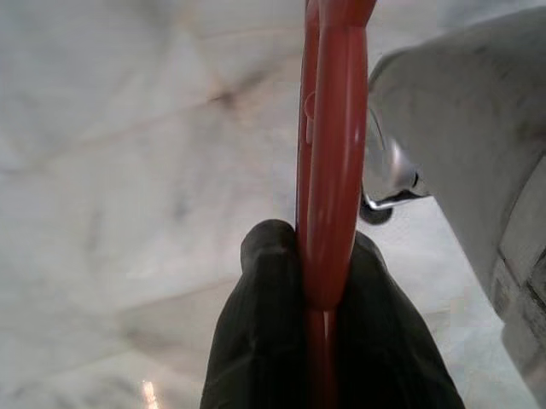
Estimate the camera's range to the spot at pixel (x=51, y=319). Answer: Approximately 79.6 cm.
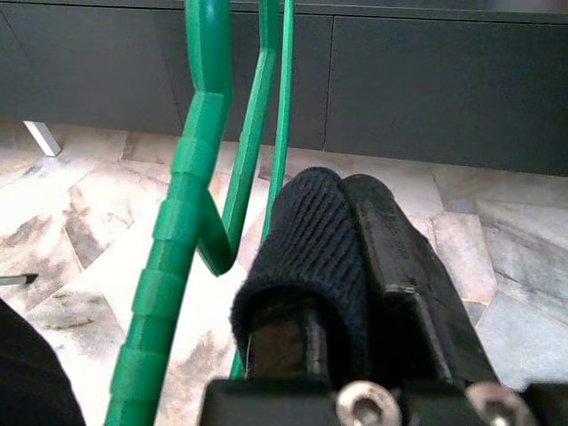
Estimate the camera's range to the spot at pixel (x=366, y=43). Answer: Approximately 66.7 cm.
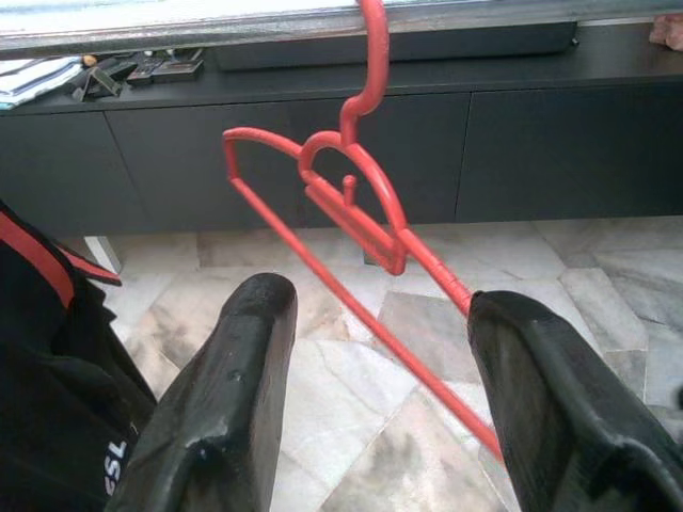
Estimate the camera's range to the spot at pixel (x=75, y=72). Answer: Approximately 97.1 cm.
